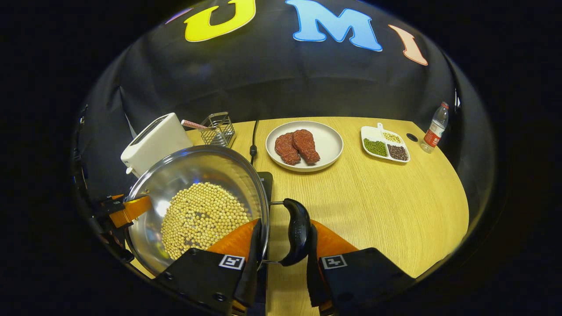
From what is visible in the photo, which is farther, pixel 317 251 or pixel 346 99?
pixel 346 99

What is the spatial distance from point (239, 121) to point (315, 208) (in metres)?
0.482

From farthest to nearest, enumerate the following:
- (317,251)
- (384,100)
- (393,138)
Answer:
(384,100)
(393,138)
(317,251)

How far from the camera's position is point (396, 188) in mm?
247

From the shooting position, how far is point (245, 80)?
419 mm

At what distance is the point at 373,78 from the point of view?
36.7 cm

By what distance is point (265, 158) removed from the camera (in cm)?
36.6

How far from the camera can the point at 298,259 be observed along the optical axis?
83mm

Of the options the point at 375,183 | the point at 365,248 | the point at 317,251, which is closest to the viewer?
the point at 317,251

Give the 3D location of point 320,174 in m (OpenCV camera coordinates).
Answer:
(0.087, 0.033, 0.315)

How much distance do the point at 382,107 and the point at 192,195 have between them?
0.721 m

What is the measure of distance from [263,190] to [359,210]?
20.9 cm

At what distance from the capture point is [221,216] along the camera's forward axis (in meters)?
0.184

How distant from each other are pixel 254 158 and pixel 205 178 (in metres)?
0.162

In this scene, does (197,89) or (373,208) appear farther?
(197,89)

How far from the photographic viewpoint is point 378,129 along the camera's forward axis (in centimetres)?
39.4

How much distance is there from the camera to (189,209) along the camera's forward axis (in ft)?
0.632

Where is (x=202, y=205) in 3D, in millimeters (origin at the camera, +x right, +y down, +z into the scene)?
(-134, 84, 198)

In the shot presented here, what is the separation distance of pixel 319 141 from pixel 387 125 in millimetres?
346

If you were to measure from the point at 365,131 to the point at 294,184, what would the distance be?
30.8cm

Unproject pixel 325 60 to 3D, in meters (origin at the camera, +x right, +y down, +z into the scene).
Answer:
(0.149, -0.395, 0.350)

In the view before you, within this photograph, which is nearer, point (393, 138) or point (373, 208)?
point (373, 208)

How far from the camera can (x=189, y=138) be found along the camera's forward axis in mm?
401
